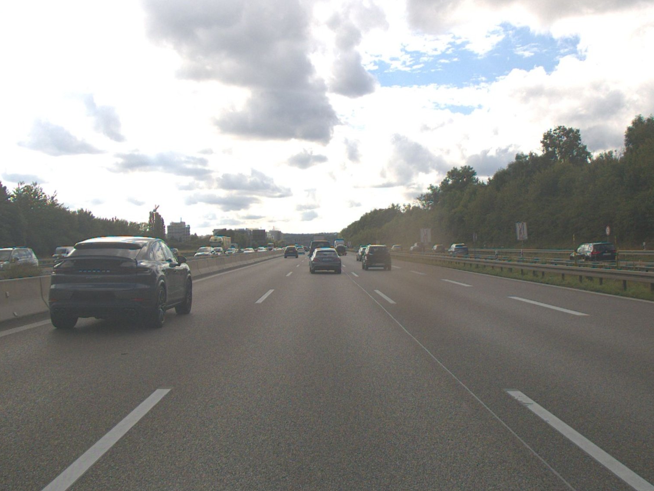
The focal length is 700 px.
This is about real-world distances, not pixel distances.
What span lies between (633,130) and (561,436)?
8023cm

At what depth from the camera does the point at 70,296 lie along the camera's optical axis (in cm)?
1057

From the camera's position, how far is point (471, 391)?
728 centimetres

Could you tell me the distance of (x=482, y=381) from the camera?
7717mm

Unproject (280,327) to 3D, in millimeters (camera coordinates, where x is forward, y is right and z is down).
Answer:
(12939, -858, 1441)

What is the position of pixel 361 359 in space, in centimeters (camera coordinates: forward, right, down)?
(940, 47, 146)

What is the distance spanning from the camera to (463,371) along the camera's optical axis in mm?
8434

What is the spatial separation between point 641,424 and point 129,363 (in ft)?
20.3

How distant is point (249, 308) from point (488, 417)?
1114 cm

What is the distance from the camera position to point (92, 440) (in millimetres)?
5520

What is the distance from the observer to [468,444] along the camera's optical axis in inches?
212

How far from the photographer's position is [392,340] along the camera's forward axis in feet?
36.4

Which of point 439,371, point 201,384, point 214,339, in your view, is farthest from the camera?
point 214,339

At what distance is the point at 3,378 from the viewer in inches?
323

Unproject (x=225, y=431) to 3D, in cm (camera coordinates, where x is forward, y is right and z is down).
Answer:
(592, -86, 149)

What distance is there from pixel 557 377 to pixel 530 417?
6.08 feet

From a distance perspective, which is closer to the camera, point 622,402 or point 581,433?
point 581,433

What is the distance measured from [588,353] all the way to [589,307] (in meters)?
7.27

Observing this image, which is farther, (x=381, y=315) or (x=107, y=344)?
(x=381, y=315)

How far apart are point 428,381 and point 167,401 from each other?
2843 mm

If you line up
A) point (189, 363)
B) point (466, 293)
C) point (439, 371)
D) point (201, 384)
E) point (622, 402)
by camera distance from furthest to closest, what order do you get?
point (466, 293) → point (189, 363) → point (439, 371) → point (201, 384) → point (622, 402)

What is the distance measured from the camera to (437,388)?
7.43 meters

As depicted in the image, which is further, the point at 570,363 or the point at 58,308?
the point at 58,308
